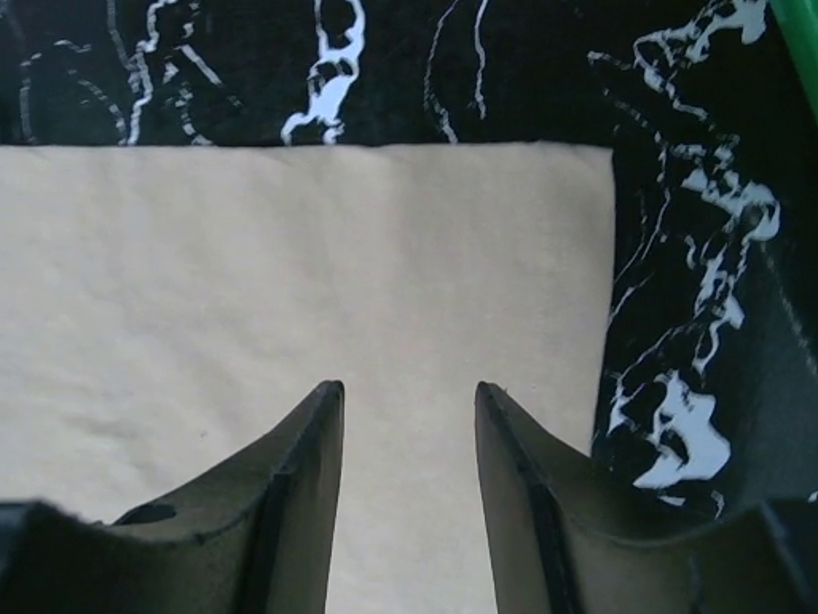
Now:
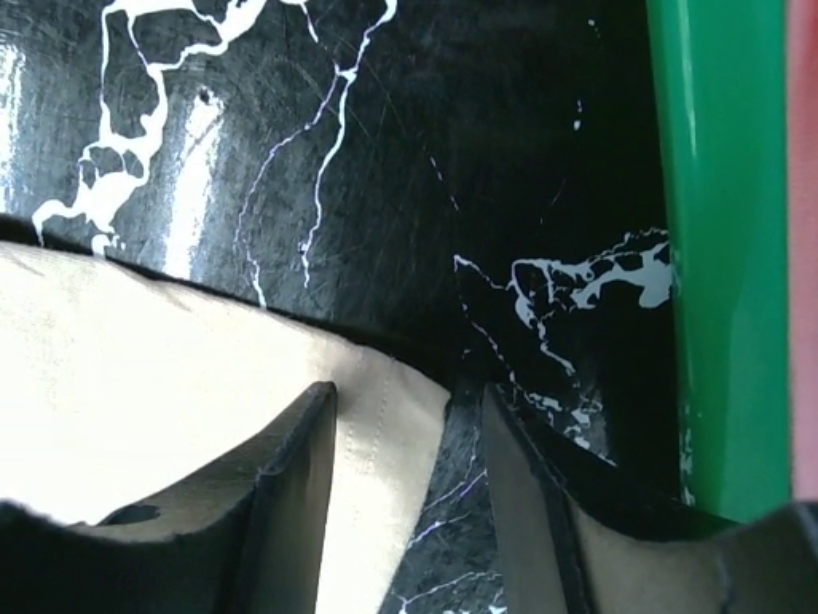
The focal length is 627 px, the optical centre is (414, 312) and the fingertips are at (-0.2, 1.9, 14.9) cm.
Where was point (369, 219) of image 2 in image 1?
[518, 48]
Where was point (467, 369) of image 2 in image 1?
[621, 141]
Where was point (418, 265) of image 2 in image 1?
[563, 70]
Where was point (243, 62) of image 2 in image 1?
out of view
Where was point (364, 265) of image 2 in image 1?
[522, 84]
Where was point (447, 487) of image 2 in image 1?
[629, 251]
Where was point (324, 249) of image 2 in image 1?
[491, 82]
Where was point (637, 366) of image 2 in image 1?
[756, 93]
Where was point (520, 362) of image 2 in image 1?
[661, 123]
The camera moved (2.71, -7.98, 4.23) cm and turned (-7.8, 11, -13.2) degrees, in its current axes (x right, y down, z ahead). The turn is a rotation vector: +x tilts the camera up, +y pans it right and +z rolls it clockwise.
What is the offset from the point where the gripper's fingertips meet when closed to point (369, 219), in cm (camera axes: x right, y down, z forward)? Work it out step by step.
Same point in image 1: (518, 48)
Lens distortion: small
With the camera's turn undone = (518, 48) rotated by (7.8, -11, 13.2) degrees = (470, -32)
Shift in y = -32 - 219 = -251 px
Pixels from centre = -32 - 312 = -344 px
Depth = (focal length * move down - pixels from centre * move ahead) / shift = (627 * (-7.98) - (-344) * 4.23) / (-251) = (-5003.46 - (-1455.12)) / (-251) = -3548.34 / (-251) = 14.1 cm
Right of the camera = (x - centre x) * depth / focal length = (369 - 414) * 14.1 / 627 = -1.0 cm
Down from the camera = (y - centre y) * depth / focal length = (219 - 312) * 14.1 / 627 = -2.1 cm
From the fingertips = (right, down, depth) - fingertips = (-1.0, -2.1, 14.1) - (-0.2, 1.9, 14.9) = (-0.8, -4.0, -0.8) cm
Between the fingers? no
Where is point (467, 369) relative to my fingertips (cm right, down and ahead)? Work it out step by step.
Same point in image 1: (621, 141)
Lens distortion: small
With the camera's turn undone = (621, 141) rotated by (7.8, -11, 13.2) degrees = (543, 96)
Shift in y = 96 - 369 = -273 px
Pixels from centre = 96 - 312 = -216 px
Depth = (focal length * move down - pixels from centre * move ahead) / shift = (627 * (-7.98) - (-216) * 4.23) / (-273) = (-5003.46 - (-913.68)) / (-273) = -4089.78 / (-273) = 15.0 cm
Right of the camera = (x - centre x) * depth / focal length = (467 - 414) * 15.0 / 627 = 1.3 cm
Down from the camera = (y - centre y) * depth / focal length = (369 - 312) * 15.0 / 627 = 1.4 cm
From the fingertips = (right, down, depth) - fingertips = (1.3, 1.4, 15.0) - (-0.2, 1.9, 14.9) = (1.5, -0.5, 0.1) cm
Between the fingers? yes
